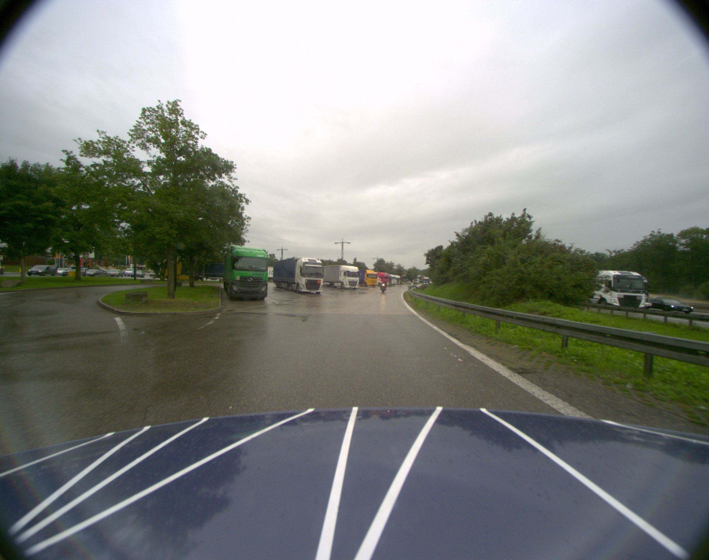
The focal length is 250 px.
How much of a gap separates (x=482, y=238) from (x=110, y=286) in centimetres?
3492

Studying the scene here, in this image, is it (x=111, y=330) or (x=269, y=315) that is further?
(x=269, y=315)

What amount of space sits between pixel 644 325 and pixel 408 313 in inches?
530

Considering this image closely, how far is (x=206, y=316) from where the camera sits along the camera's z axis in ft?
36.3

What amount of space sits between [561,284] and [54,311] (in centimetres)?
2144

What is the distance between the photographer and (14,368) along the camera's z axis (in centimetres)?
478

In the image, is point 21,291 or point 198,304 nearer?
point 198,304

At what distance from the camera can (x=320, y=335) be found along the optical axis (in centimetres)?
750

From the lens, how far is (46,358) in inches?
210

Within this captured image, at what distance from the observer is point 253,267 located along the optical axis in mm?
19167

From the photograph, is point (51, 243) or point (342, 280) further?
point (342, 280)

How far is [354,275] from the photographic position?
41.5 metres

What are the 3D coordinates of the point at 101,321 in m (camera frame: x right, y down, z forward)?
(-9.43, 1.45, 9.21)

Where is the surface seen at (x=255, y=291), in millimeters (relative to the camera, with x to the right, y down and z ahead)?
(-6993, 574, 17285)

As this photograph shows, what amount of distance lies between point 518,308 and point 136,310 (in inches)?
639

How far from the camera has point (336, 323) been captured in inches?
375

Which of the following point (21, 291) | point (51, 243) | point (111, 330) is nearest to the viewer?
point (111, 330)

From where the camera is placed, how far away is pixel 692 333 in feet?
37.9

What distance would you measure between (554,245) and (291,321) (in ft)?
39.0

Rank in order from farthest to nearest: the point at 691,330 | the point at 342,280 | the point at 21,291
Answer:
1. the point at 342,280
2. the point at 21,291
3. the point at 691,330

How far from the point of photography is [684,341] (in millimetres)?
10374

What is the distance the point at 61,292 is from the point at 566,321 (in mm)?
30946

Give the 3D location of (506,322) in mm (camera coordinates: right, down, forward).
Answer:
(3781, 1000, 6236)
